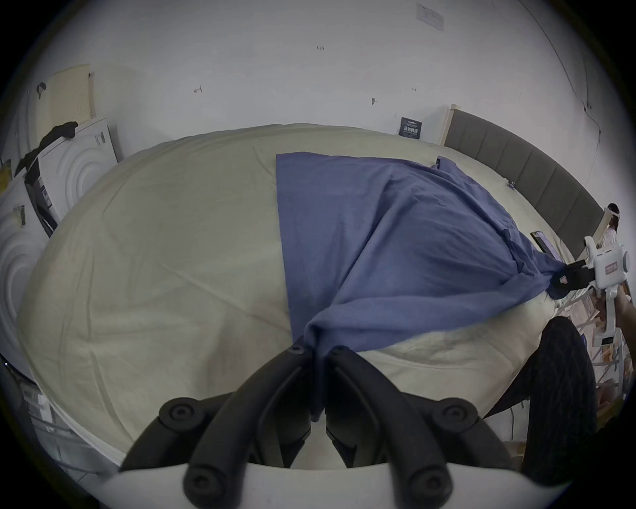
Determine whether the surface at (256, 119) or the surface at (273, 334) is closer to the camera.
=> The surface at (273, 334) is closer.
Judging by depth only, is the surface at (290, 197) nearer to the viewer than the surface at (238, 325)? True or false?
=> false
depth from camera for the surface at (304, 399)
[millimeters]
=> I'd estimate 76 mm.
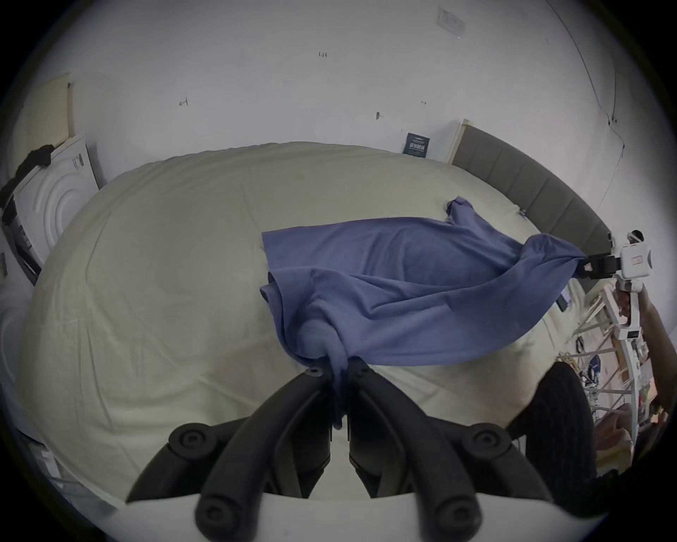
Determine whether the surface at (483, 380) or the surface at (170, 341) is closer to the camera.
=> The surface at (170, 341) is closer.
Judging by depth only, is the surface at (212, 119) nearer to the viewer than the surface at (384, 243)? True or false?
=> false
depth from camera for the surface at (487, 202)
[millimeters]
=> I'd estimate 666 mm.
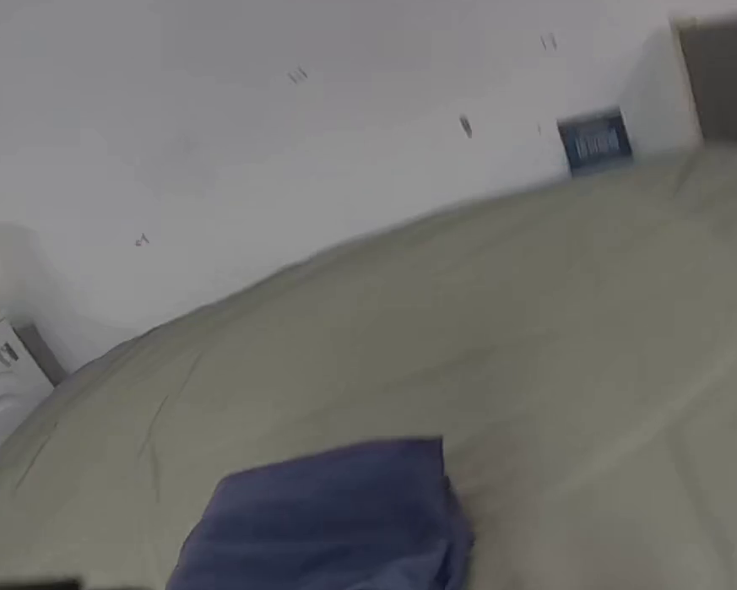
Determine whether the surface at (722, 347) or the surface at (696, 413) is closer to the camera.
=> The surface at (696, 413) is closer.
Judging by depth only, is the surface at (414, 59) nearer to the viewer than the surface at (653, 158)? True or false?
=> false
depth from camera for the surface at (360, 513)
[millimeters]
=> I'd estimate 280 mm.
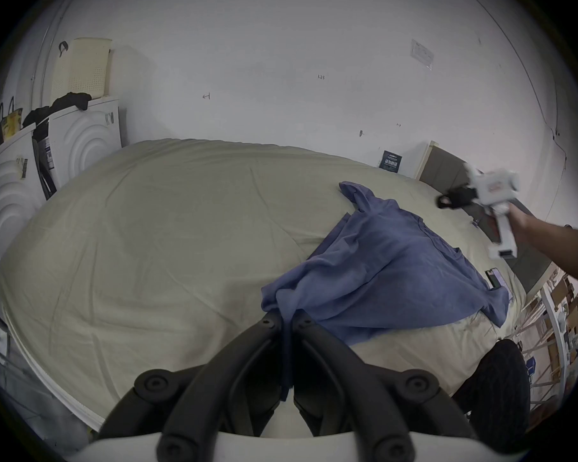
Determine whether the surface at (405, 299) or the surface at (272, 115) is closer to the camera.
=> The surface at (405, 299) is closer.
Judging by depth only, is the surface at (260, 171) nearer to the viewer than the surface at (381, 330)? True or false?
=> false
depth from camera for the surface at (214, 227)
[millimeters]
=> I'd estimate 319 mm.
